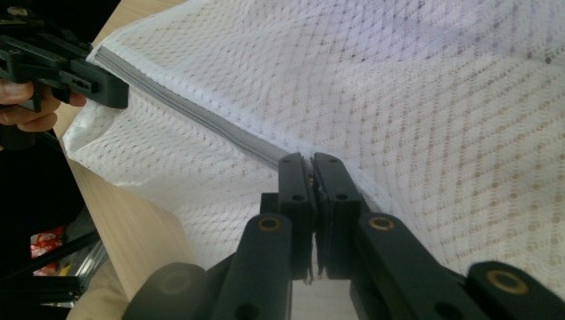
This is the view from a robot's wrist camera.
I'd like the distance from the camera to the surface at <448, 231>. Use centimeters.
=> 12
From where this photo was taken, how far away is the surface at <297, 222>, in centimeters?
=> 8
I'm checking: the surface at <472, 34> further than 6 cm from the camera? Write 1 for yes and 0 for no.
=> 1
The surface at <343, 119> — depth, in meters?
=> 0.15
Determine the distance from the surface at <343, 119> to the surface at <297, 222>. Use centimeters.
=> 9
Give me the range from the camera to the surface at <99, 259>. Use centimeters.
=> 128
